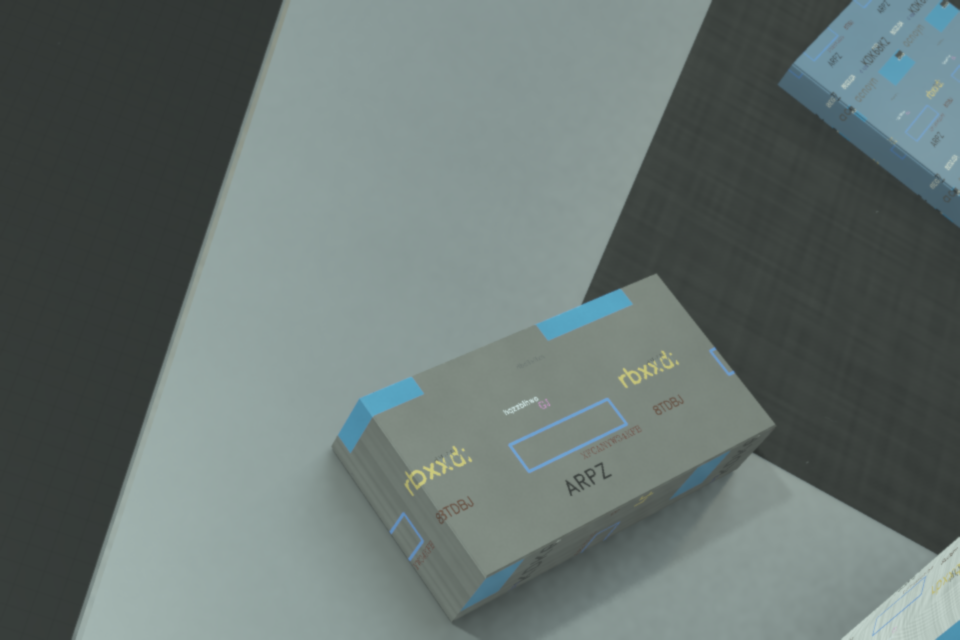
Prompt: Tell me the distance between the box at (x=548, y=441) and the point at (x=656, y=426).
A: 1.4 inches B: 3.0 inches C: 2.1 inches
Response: C

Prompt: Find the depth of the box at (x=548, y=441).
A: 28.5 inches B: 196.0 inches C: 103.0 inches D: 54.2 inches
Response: A

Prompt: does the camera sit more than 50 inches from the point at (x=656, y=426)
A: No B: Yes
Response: A

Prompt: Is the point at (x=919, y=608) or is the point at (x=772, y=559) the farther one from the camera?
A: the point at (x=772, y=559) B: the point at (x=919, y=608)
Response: A

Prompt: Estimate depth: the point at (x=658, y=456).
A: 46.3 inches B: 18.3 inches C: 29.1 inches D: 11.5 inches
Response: C

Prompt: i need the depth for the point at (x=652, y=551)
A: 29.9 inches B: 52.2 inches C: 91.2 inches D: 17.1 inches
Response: A

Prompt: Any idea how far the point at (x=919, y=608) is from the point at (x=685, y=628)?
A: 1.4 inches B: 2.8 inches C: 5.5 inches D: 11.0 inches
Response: C

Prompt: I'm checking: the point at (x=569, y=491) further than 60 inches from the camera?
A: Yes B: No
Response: B

